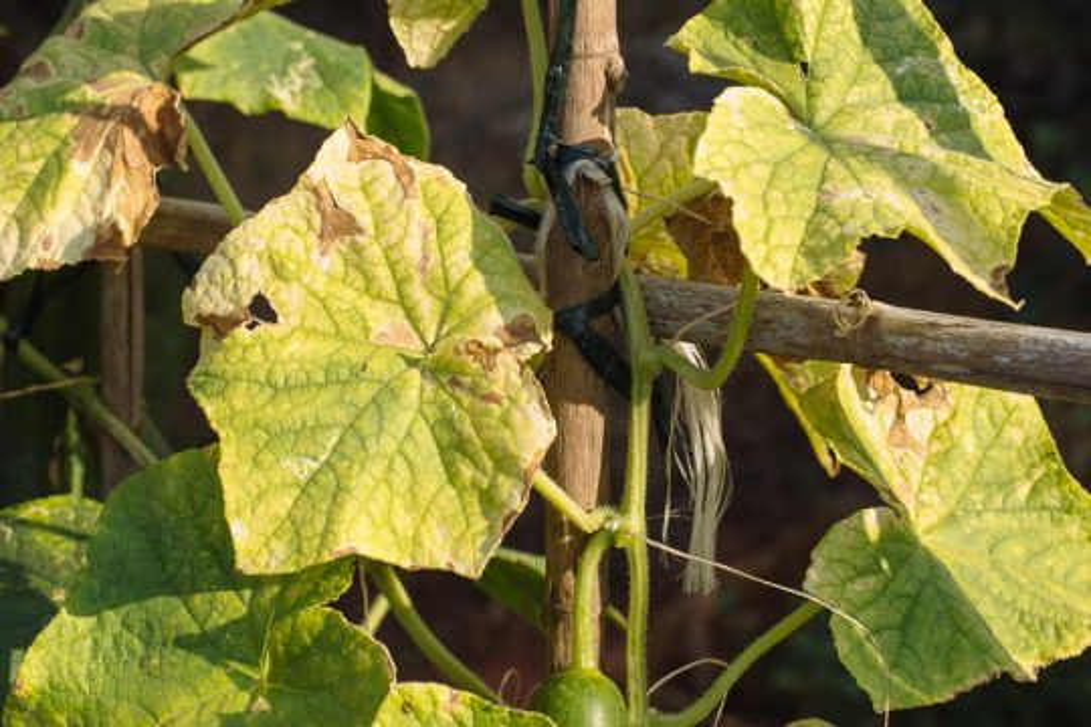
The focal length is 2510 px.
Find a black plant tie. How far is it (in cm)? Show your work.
Pixel: (594, 340)
Edges: (578, 303), (627, 398)
Span in pixels = √((627 − 578)² + (398 − 303)²) = 107 px
Actual span ≈ 4.4 cm
Distance from the camera = focal length × actual span ÷ span in pixels = 2510 × 4.4 ÷ 107 = 103.2 cm
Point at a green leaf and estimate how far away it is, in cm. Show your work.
Pixel: (370, 370)
Edges: (350, 128), (382, 560)
Span in pixels = √((382 − 350)² + (560 − 128)²) = 433 px
Actual span ≈ 16.6 cm
Distance from the camera = focal length × actual span ÷ span in pixels = 2510 × 16.6 ÷ 433 = 96.2 cm
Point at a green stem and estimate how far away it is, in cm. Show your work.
Pixel: (425, 633)
Edges: (368, 564), (496, 701)
Span in pixels = √((496 − 368)² + (701 − 564)²) = 187 px
Actual span ≈ 8.3 cm
Distance from the camera = focal length × actual span ÷ span in pixels = 2510 × 8.3 ÷ 187 = 111.4 cm
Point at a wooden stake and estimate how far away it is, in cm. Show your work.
Pixel: (122, 358)
Edges: (108, 491), (132, 249)
Span in pixels = √((132 − 108)² + (491 − 249)²) = 243 px
Actual span ≈ 13.4 cm
Distance from the camera = focal length × actual span ÷ span in pixels = 2510 × 13.4 ÷ 243 = 138.4 cm
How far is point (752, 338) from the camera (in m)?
1.009
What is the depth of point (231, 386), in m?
0.965
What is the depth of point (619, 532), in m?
1.022
